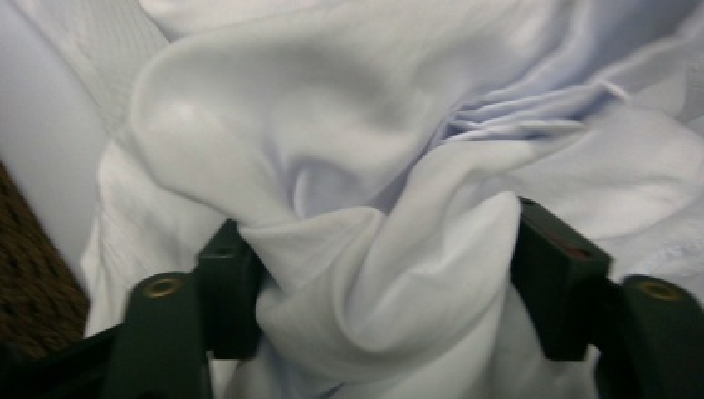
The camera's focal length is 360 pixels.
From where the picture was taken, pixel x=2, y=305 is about 0.14 meters away.
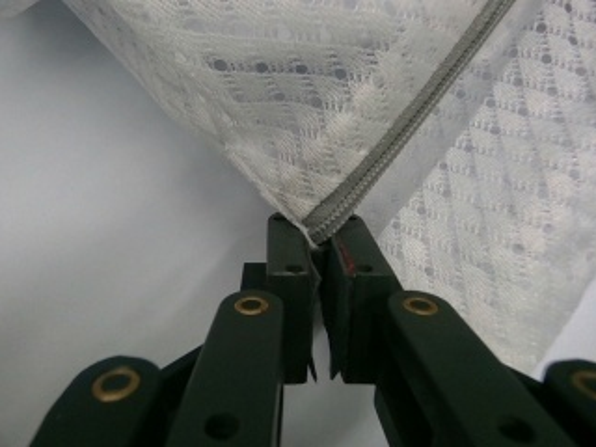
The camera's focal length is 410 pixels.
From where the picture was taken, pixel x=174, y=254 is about 0.11 meters away.
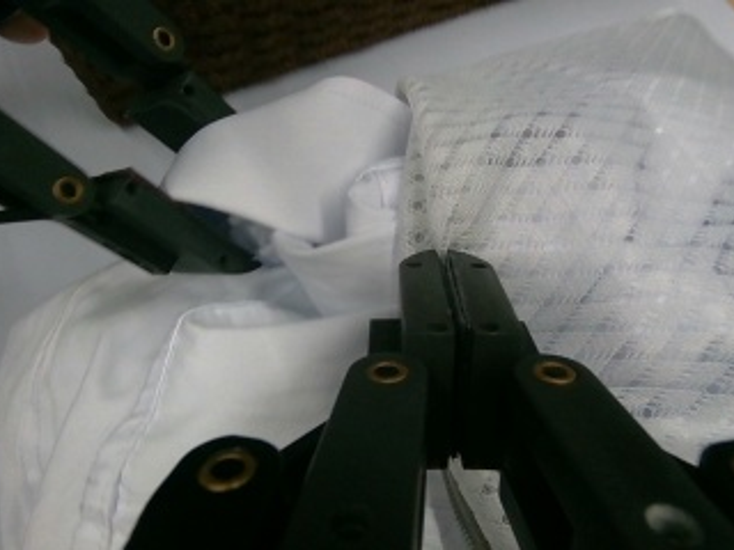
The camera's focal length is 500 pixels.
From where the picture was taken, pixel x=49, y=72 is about 0.26 meters away.
